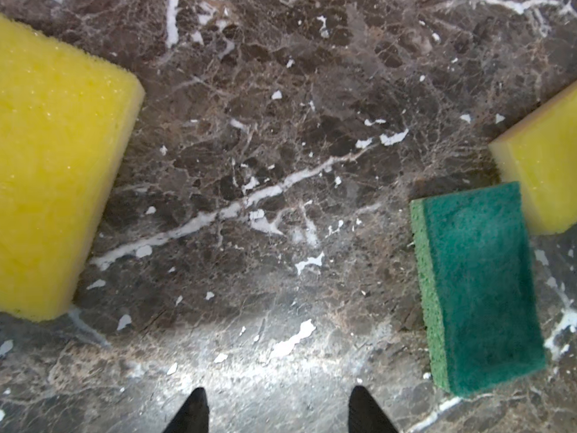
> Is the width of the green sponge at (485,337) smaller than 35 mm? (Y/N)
N.
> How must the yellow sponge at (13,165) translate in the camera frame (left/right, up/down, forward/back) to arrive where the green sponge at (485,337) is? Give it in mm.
right 245, down 89, forward 57
